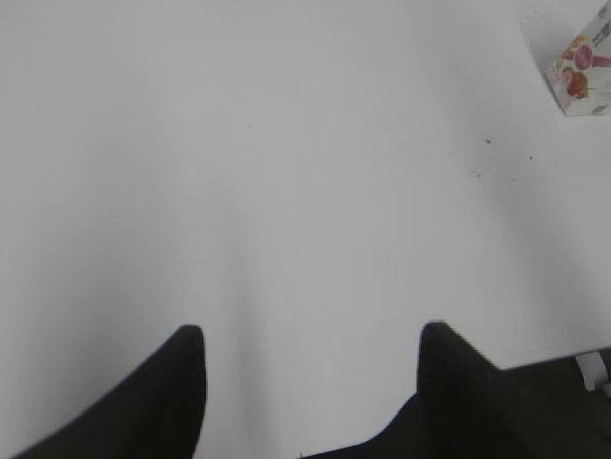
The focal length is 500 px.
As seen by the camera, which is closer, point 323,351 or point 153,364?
point 153,364

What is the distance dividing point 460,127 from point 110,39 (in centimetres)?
31.3

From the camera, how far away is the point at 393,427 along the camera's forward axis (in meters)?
0.315

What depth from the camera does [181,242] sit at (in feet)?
1.161

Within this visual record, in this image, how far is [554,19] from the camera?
0.516 metres

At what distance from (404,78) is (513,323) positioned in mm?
231

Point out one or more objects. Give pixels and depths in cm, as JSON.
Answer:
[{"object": "white table", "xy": [283, 170], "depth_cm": 39.0}]

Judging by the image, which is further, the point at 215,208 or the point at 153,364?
the point at 215,208

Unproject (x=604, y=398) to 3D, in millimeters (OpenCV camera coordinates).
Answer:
(202, 114, 344)

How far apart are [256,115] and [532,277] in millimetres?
250

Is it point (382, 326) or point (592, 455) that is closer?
point (592, 455)

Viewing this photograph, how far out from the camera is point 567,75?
0.449m

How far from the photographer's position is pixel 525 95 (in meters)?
0.458

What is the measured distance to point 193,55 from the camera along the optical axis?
43.3 cm

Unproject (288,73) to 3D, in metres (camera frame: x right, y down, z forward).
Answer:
(-0.015, -0.138, 0.436)

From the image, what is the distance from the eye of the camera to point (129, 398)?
86 mm

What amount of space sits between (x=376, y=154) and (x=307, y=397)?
0.653 ft

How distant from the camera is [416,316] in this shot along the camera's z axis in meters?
0.349
